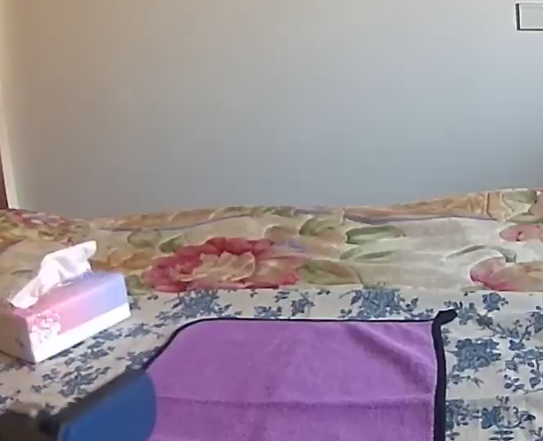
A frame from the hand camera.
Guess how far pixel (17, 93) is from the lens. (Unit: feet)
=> Approximately 6.6ft.
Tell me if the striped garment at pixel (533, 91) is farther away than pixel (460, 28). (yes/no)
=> This image doesn't seem to have a striped garment in it.
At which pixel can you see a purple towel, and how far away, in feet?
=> (301, 390), 1.6ft
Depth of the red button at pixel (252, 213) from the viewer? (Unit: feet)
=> I can't see the red button here.
